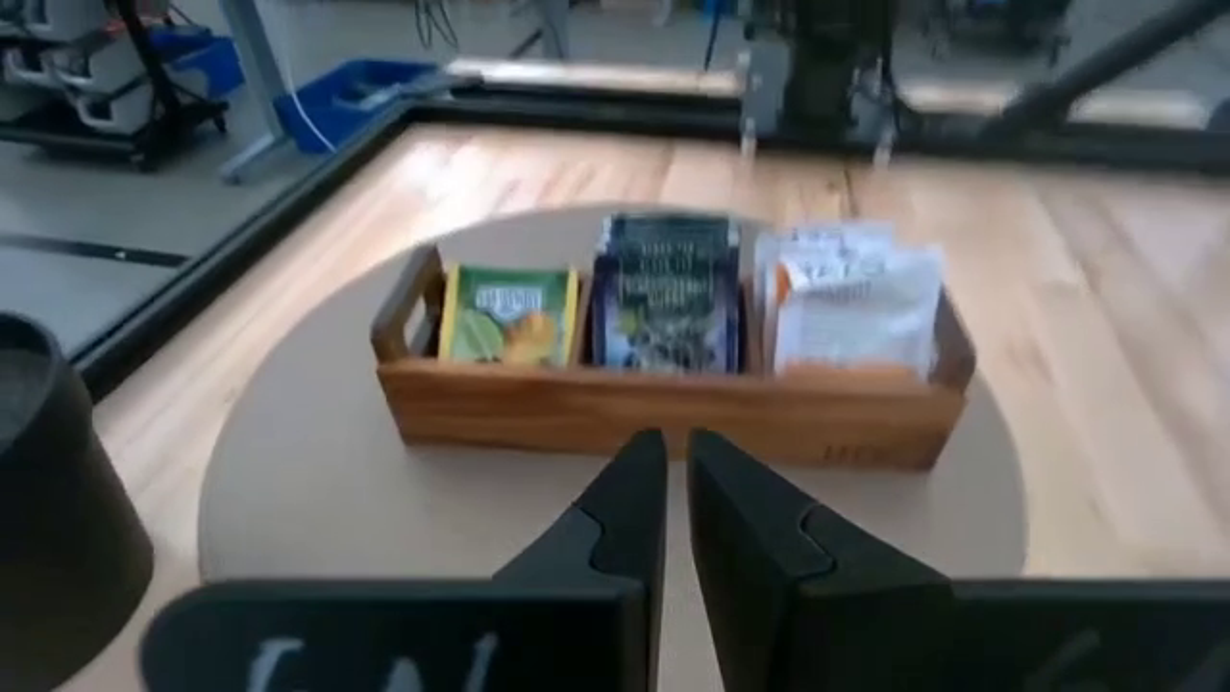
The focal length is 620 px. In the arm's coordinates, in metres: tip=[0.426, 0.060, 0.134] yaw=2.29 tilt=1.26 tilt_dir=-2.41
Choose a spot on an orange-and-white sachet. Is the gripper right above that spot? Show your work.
Orange-and-white sachet: pixel (850, 304)
Where the gripper would land: below the picture
Gap right in the picture ≈ 0.083 m
Gap up in the picture ≈ 0.140 m
Picture right, in the arm's axes = (cos(yaw), sin(yaw)) = (cos(2.29), sin(2.29)) = (-0.659, 0.752)
Picture up, in the arm's axes = (-sin(yaw), cos(yaw)) = (-0.752, -0.659)
Move = gap right × picture right + gap up × picture up = 0.083 × (-0.659, 0.752) + 0.140 × (-0.752, -0.659) = (-0.160, -0.030) m
Goal = tip + move = (0.426, 0.060) + (-0.160, -0.030) = (0.266, 0.030) m
Distance to move = √((-0.160)² + (-0.030)²) = 0.163 m
Lined up (within 0.02 m)? 0.163 ≥ 0.02, so no
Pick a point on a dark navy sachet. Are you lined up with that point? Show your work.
Dark navy sachet: pixel (667, 296)
Where the gripper would land: below the picture
Gap right in the picture ≈ 0.010 m
Gap up in the picture ≈ 0.163 m
Picture right, in the arm's axes = (cos(yaw), sin(yaw)) = (cos(2.29), sin(2.29)) = (-0.659, 0.752)
Picture up, in the arm's axes = (-sin(yaw), cos(yaw)) = (-0.752, -0.659)
Move = gap right × picture right + gap up × picture up = 0.010 × (-0.659, 0.752) + 0.163 × (-0.752, -0.659) = (-0.129, -0.100) m
Goal = tip + move = (0.426, 0.060) + (-0.129, -0.100) = (0.297, -0.040) m
Distance to move = √((-0.129)² + (-0.100)²) = 0.163 m
Lined up (within 0.02 m)? 0.163 ≥ 0.02, so no
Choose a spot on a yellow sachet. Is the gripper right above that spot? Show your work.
Yellow sachet: pixel (510, 318)
Where the gripper would land: below the picture
Gap right in the picture ≈ -0.063 m
Gap up in the picture ≈ 0.163 m
Picture right, in the arm's axes = (cos(yaw), sin(yaw)) = (cos(2.29), sin(2.29)) = (-0.659, 0.752)
Picture up, in the arm's axes = (-sin(yaw), cos(yaw)) = (-0.752, -0.659)
Move = gap right × picture right + gap up × picture up = -0.063 × (-0.659, 0.752) + 0.163 × (-0.752, -0.659) = (-0.081, -0.155) m
Goal = tip + move = (0.426, 0.060) + (-0.081, -0.155) = (0.345, -0.095) m
Distance to move = √((-0.081)² + (-0.155)²) = 0.175 m
Lined up (within 0.02 m)? 0.175 ≥ 0.02, so no
